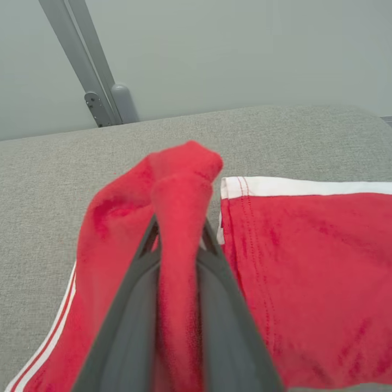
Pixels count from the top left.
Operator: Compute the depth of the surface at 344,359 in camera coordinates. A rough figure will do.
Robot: 19 centimeters
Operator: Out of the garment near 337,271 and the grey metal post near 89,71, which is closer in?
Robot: the garment
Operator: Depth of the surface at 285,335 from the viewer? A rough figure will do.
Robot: 18 centimeters
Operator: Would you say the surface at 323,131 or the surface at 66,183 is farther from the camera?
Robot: the surface at 323,131
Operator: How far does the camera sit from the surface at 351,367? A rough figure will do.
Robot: 19 centimeters
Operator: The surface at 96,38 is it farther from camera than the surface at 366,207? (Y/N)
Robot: Y
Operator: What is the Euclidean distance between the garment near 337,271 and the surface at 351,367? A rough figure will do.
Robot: 6 centimeters
